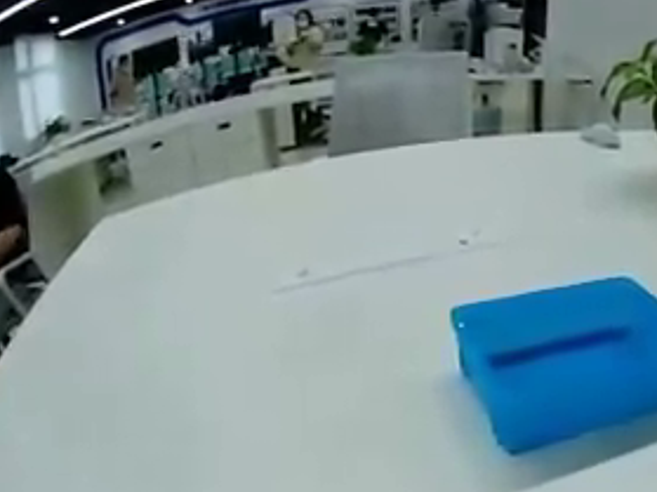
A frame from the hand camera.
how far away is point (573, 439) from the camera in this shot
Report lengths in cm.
About 29 cm.
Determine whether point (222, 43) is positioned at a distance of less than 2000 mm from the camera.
No.
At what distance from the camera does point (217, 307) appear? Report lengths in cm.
About 58 cm.
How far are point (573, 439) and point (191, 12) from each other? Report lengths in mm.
About 6022 mm.
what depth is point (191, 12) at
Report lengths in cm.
About 525 cm.
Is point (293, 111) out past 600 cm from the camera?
No.
